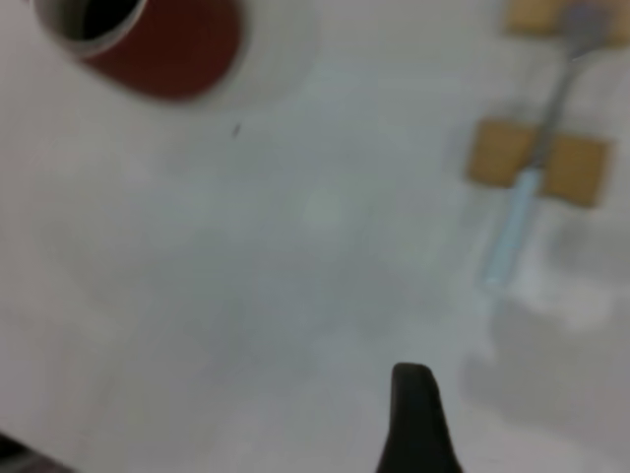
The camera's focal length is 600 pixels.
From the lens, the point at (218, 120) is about 0.399 m away.
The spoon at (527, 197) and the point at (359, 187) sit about 0.097 m from each other.
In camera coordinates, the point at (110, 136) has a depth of 0.426 m.
